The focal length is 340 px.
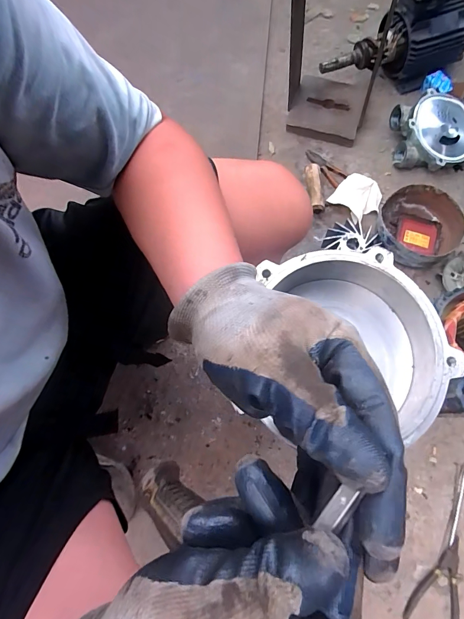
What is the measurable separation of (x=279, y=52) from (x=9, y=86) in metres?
1.097

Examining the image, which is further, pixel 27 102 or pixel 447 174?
pixel 447 174

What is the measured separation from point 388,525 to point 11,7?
32.9 centimetres

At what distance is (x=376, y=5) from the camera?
95.7cm

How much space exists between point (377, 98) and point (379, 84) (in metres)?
0.044

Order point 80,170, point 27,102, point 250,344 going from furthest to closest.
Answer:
point 80,170 → point 27,102 → point 250,344

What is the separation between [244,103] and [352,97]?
34.2 centimetres

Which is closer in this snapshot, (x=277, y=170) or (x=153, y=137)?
(x=153, y=137)

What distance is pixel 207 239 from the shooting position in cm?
28.2

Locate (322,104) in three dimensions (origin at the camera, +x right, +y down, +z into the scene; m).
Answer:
(0.264, -0.592, 0.889)

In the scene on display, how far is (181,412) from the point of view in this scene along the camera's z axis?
0.777 m

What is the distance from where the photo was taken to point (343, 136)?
0.855 meters

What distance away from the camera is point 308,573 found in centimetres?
13.9

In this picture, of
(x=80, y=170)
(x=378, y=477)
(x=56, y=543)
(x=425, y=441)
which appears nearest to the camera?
(x=378, y=477)

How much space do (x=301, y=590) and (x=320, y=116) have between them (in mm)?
1026

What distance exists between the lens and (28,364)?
1.126 feet

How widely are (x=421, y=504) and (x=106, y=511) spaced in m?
0.592

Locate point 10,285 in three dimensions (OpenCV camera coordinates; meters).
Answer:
(-0.172, -0.022, 0.292)

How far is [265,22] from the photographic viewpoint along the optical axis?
92.3 cm

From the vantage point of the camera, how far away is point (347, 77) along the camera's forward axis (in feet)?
3.061

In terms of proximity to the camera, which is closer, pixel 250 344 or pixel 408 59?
pixel 250 344

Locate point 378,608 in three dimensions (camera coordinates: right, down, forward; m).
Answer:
(0.271, 0.529, 0.632)

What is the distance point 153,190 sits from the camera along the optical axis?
292 millimetres
